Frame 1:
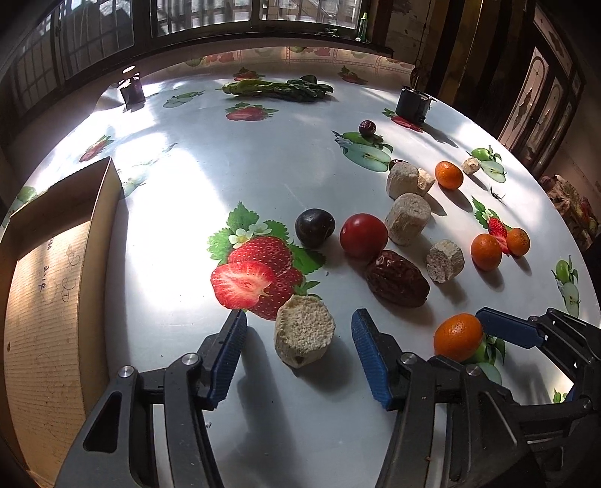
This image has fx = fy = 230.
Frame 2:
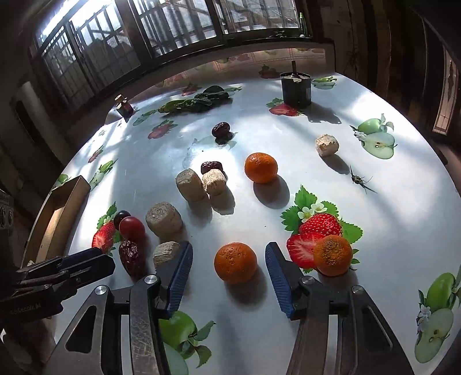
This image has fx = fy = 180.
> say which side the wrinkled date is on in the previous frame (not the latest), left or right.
Right.
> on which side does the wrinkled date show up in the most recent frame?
Left.
